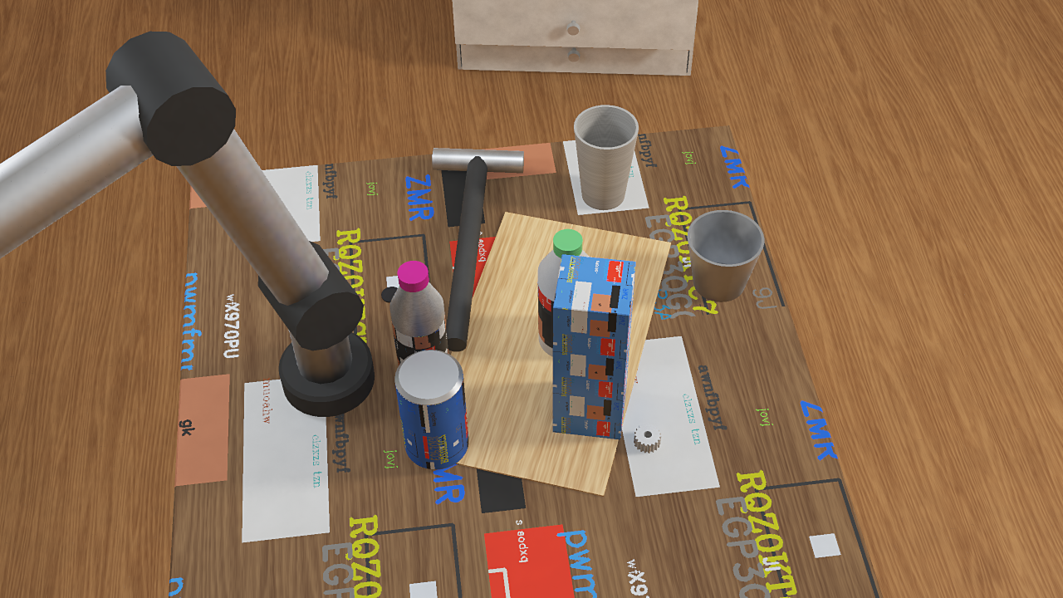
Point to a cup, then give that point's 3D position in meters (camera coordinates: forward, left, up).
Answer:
[602, 163], at (1.509, -0.081, 0.155)

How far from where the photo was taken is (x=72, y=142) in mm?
1000

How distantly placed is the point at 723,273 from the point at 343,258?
439 mm

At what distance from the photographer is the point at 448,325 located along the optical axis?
1439mm

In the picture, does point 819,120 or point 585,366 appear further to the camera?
point 819,120

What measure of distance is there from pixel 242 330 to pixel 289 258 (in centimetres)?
28.0

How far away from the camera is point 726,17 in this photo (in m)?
3.11

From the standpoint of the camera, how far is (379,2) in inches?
124.33

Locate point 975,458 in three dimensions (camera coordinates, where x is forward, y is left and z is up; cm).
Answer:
(231.8, -77.8, -28.0)

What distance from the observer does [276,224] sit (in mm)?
1179

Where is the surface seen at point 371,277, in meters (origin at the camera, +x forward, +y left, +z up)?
(1.516, 0.183, 0.024)

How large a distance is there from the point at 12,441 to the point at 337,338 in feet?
4.26

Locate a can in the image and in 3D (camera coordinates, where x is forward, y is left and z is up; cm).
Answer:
(433, 409), at (126.0, 9.4, -10.5)

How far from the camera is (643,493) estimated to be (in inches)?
52.32

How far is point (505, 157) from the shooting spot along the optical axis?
5.251 ft

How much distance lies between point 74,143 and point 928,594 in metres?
1.63

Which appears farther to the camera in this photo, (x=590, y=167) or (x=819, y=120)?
(x=819, y=120)

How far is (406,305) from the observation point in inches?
51.46

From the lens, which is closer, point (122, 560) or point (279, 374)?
point (279, 374)
